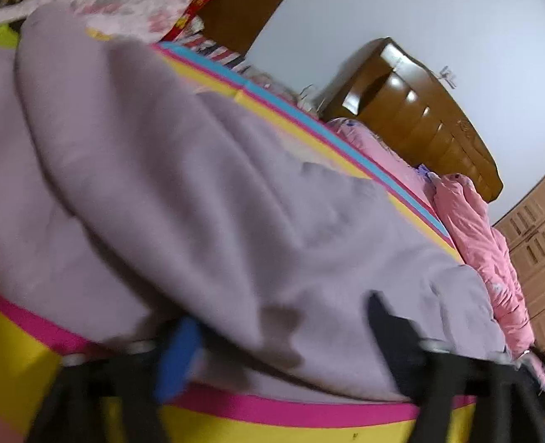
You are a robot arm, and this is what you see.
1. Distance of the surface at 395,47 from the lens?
1.097 metres
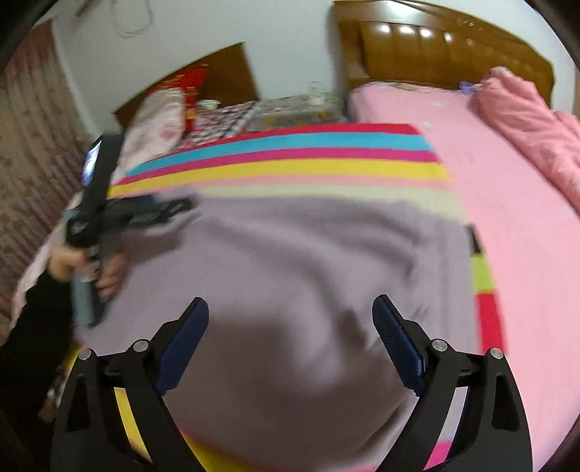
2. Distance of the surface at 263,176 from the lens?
0.304 metres
